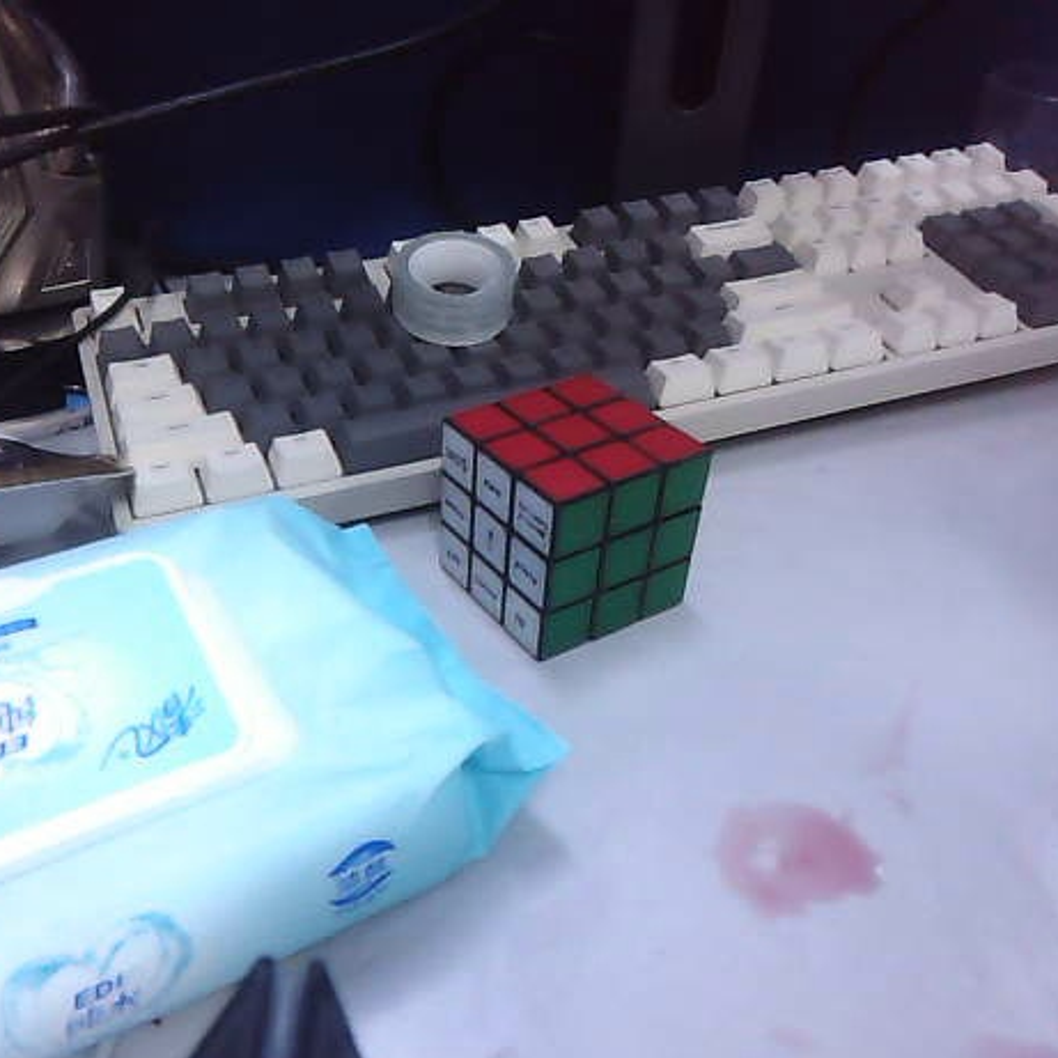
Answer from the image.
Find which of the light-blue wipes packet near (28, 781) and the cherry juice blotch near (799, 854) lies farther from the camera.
The cherry juice blotch

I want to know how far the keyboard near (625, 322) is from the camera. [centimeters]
Roughly 39.8 cm

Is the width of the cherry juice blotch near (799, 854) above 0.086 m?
No

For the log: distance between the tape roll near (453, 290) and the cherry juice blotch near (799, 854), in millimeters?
Roughly 248 mm

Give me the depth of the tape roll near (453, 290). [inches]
Roughly 16.2 in

